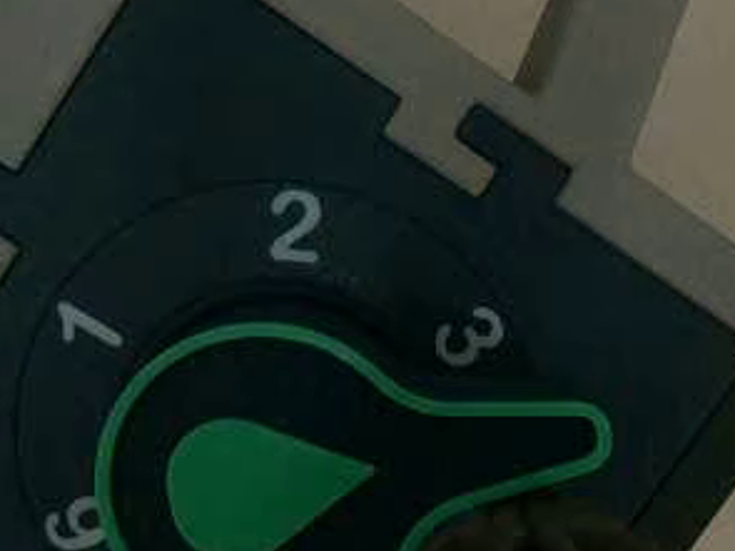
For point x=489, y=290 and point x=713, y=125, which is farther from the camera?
Point x=713, y=125 is further.
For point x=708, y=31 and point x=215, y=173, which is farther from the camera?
Point x=708, y=31 is further.
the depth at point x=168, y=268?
That's 152 millimeters.
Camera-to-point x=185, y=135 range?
149 millimeters.
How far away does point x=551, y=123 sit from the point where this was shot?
It's roughly 149 millimeters from the lens.
